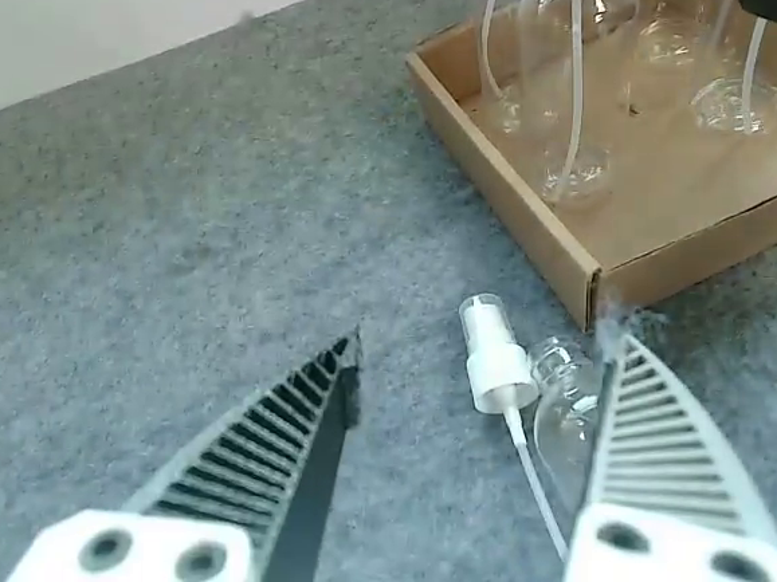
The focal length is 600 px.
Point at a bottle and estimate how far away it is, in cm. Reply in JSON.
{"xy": [569, 380], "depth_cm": 22.2}
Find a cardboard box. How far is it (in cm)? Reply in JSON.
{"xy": [701, 200], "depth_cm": 25.0}
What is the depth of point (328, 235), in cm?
29.2
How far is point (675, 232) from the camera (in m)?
0.24
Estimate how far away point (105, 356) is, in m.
0.28
